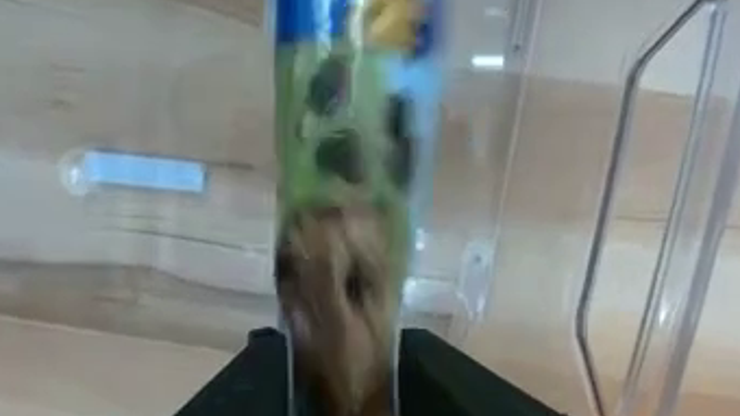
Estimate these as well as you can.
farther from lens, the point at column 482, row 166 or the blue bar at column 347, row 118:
point at column 482, row 166
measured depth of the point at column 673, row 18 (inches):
8.1
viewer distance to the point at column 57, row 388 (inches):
9.1
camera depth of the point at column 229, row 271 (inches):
8.7
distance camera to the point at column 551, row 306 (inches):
8.7
